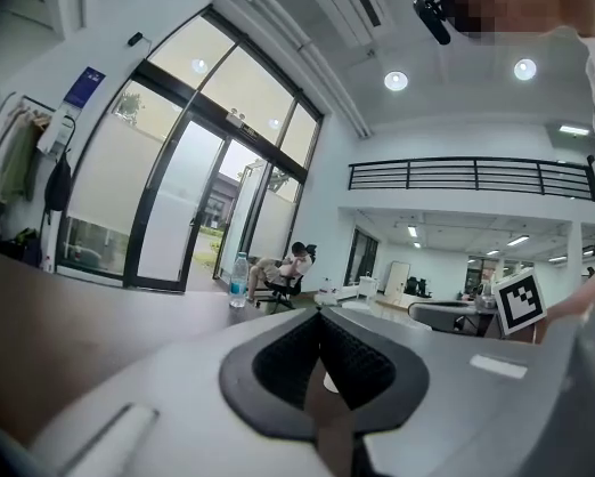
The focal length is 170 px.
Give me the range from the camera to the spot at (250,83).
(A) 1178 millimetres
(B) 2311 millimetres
B

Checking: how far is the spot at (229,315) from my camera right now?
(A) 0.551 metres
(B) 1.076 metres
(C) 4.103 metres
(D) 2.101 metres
A

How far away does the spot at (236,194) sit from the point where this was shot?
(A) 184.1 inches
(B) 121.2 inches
B

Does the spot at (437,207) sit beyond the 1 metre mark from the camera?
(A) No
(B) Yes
B

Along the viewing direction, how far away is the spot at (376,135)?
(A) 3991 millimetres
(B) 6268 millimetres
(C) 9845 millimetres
A

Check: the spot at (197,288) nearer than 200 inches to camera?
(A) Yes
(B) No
A

